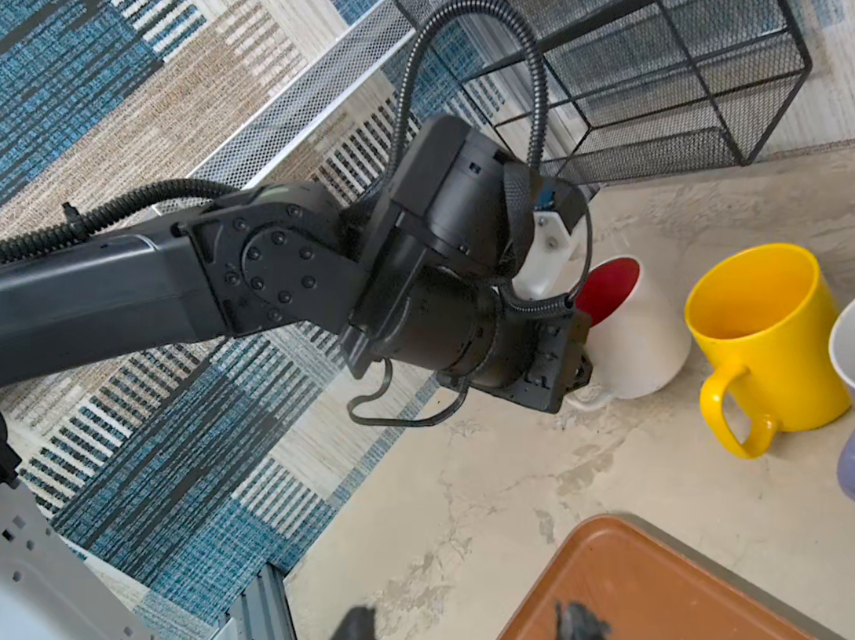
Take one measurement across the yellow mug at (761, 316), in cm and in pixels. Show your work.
True size ≈ 11.9 cm
Endpoints: (750, 248), (782, 433)
Size in the image = sqrt((782 - 750)^2 + (433 - 248)^2) = 188 px
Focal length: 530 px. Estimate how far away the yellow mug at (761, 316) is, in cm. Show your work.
Depth = focal length * true size / size in the image = 530 * 11.9 / 188 = 33.5 cm
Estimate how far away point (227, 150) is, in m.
0.637
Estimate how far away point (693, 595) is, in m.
0.333
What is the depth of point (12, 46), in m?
0.555
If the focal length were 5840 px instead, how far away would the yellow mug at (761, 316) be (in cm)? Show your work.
Depth = focal length * true size / size in the image = 5840 * 11.9 / 188 = 369.7 cm
